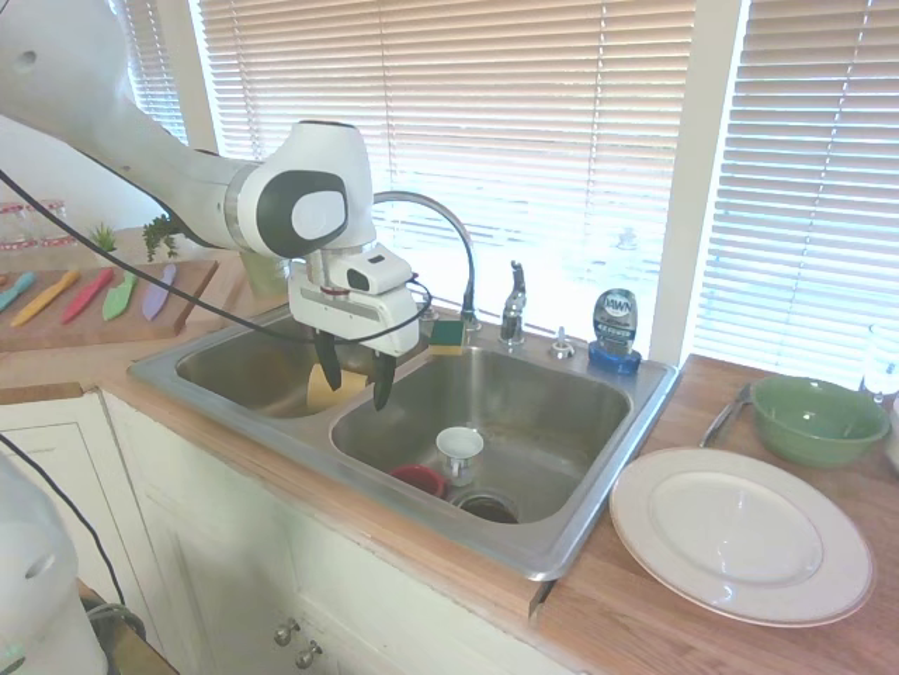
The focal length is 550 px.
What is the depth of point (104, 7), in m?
0.348
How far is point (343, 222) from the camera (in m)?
0.568
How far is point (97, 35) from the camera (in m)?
0.343
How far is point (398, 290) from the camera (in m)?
0.633
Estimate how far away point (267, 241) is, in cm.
51.7
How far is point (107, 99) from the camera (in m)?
0.366
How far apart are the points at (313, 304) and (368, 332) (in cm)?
9.8
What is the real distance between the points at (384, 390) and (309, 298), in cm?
15.2
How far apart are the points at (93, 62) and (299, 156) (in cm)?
21.1
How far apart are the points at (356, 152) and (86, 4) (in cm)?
27.6
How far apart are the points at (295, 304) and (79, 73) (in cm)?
40.5
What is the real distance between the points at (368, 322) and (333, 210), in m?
0.148
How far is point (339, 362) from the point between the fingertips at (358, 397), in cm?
5.6
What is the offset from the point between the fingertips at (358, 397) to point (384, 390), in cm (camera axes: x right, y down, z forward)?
4.0, -1.4, -4.4
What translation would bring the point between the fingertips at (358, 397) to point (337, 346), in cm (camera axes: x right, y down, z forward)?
-2.9, -6.9, -0.1
